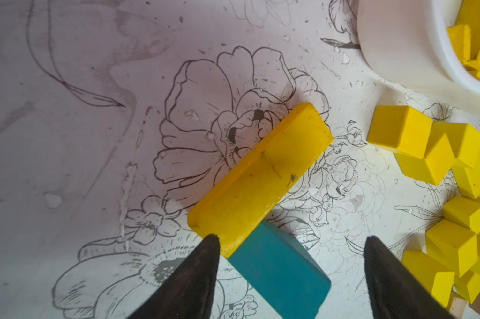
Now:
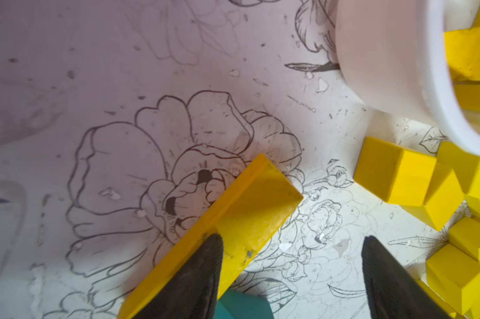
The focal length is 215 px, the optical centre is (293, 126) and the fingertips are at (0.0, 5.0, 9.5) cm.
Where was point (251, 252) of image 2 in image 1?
[293, 177]
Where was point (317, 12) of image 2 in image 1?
[343, 4]
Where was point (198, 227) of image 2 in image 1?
[253, 152]
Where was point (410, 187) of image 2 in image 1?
[414, 139]
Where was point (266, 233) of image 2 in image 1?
[305, 162]
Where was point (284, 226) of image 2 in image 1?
[313, 171]
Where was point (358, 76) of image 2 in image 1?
[376, 46]
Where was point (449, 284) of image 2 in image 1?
[447, 247]
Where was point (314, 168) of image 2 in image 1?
[338, 125]
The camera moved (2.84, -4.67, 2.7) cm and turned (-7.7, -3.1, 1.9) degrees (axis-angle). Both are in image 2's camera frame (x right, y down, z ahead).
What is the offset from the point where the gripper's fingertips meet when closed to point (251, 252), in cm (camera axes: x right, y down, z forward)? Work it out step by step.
Match in image 1: (293, 177)
Lens distortion: small
Without the rotation = (293, 177) rotated by (7.7, 3.1, -1.9) degrees = (306, 147)
Parallax in y = 147 - 252 = -105 px
Pixels from centre = 147 - 126 = 21 px
Depth = (focal length * move down - pixels from centre * move ahead) / parallax = (215 * (-4.67) - 21 * 2.7) / (-105) = (-1004.05 - 56.7) / (-105) = -1060.75 / (-105) = 10.1 cm
Right of the camera: about -2.0 cm
Down from the camera: about 5.6 cm
Offset = (right, down, depth) - fingertips = (-2.0, 5.6, 10.1) - (0.0, 5.0, 9.5) = (-2.0, 0.6, 0.6) cm
Is that point where the fingertips would close? yes
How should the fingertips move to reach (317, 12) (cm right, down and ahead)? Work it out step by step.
Match in image 1: (343, 4)
Lens distortion: small, but non-square pixels can throw off triangulation
Estimated depth: about 11.1 cm
Right of the camera: about 1.2 cm
Down from the camera: about -5.5 cm
Offset = (right, down, depth) - fingertips = (1.2, -5.5, 11.1) - (0.0, 5.0, 9.5) = (1.2, -10.5, 1.6) cm
Is that point where the fingertips would close? no
